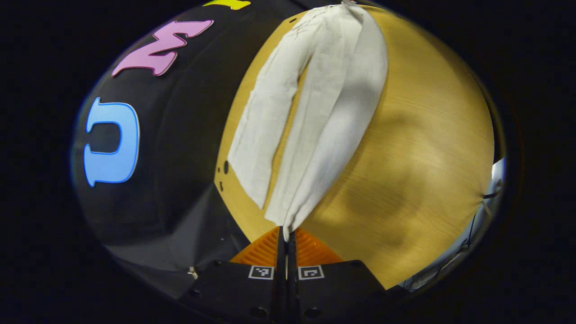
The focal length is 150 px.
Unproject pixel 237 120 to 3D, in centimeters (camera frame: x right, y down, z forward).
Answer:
(-17.1, -17.2, 44.5)

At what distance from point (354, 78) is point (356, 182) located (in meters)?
0.138

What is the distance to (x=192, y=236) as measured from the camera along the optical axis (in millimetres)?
482

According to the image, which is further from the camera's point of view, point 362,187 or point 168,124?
point 168,124

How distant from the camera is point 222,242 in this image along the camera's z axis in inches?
21.95

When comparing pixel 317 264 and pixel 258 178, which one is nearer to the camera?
pixel 317 264

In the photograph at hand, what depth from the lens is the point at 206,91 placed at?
41.1cm

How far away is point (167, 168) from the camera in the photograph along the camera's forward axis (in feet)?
1.361

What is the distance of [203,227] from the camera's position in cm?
53.2

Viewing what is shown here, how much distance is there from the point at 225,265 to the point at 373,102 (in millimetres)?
207

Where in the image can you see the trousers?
(324, 112)

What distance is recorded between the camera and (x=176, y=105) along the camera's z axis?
34.8 centimetres

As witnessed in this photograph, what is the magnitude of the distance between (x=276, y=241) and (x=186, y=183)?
1.929 feet

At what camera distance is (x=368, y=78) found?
115mm

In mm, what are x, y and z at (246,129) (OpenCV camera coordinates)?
(-110, -108, 363)

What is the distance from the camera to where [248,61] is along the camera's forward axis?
1.486 feet

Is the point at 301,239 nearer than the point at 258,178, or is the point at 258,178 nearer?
the point at 301,239

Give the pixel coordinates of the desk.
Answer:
(418, 149)

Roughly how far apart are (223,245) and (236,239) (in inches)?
3.24
